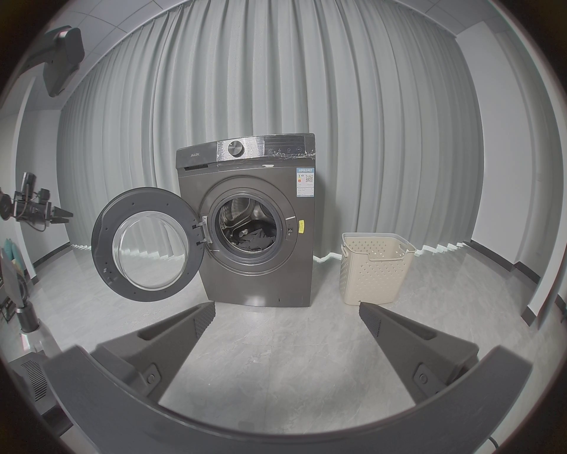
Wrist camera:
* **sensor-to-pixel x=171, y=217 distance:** 50.7 centimeters
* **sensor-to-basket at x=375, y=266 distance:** 66.1 centimeters
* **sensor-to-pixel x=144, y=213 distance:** 42.5 centimeters
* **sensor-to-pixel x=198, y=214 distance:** 62.7 centimeters
